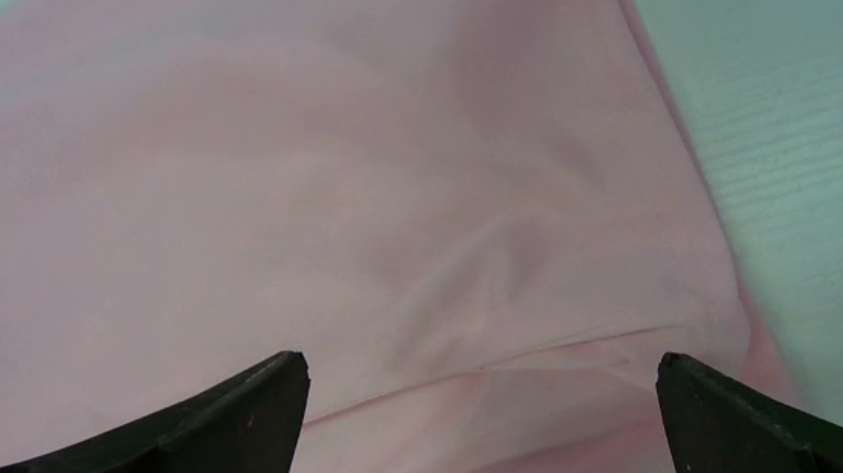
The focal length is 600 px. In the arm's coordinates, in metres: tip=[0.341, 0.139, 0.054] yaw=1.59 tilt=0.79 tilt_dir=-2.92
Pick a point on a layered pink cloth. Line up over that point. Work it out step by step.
Layered pink cloth: at (423, 225)
Spot straight below the gripper: (512, 333)
Gap right in the image ≈ -0.029 m
Gap up in the image ≈ 0.036 m
Image right, in the arm's axes = (cos(yaw), sin(yaw)) = (cos(1.59), sin(1.59)) = (-0.019, 1.000)
Image up, in the arm's axes = (-sin(yaw), cos(yaw)) = (-1.000, -0.019)
Move = gap right × image right + gap up × image up = -0.029 × (-0.019, 1.000) + 0.036 × (-1.000, -0.019) = (-0.035, -0.030) m
New position = tip + move = (0.341, 0.139) + (-0.035, -0.030) = (0.306, 0.109) m
Length of the move = √((-0.035)² + (-0.030)²) = 0.046 m
Lined up to begin with (within 0.02 m)? 0.046 ≥ 0.02, so no
